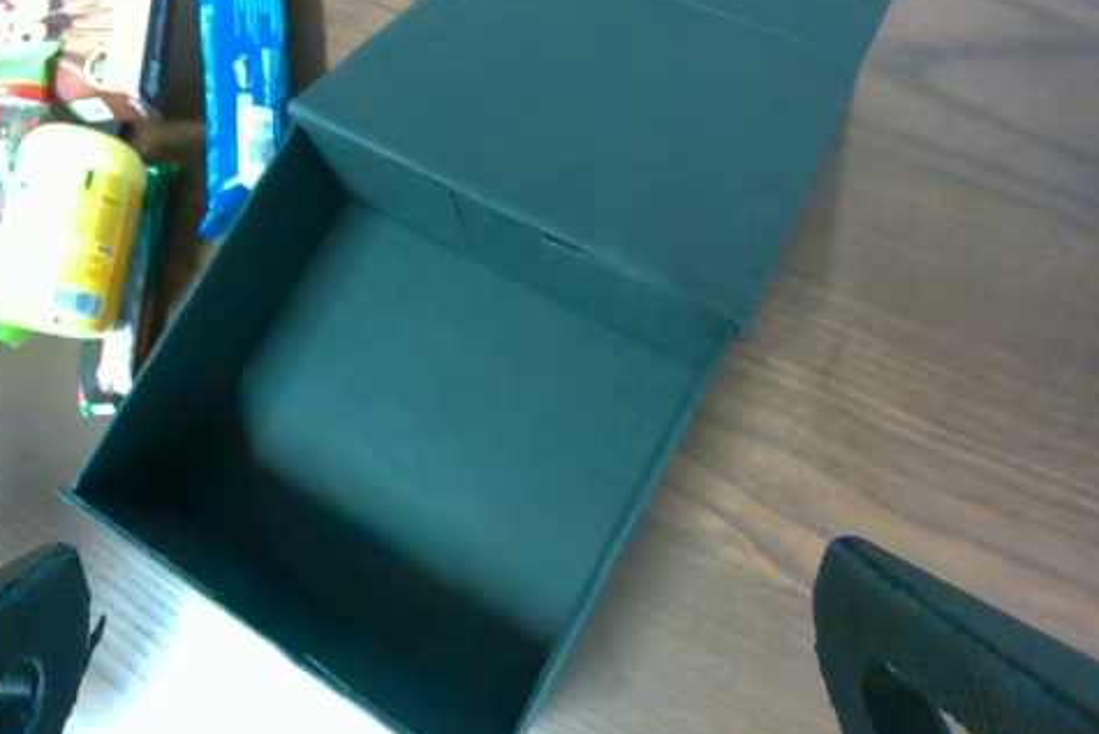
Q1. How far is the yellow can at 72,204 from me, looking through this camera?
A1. The camera is 335 mm from the yellow can at 72,204.

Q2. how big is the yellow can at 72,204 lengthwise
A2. Looks like 95 mm.

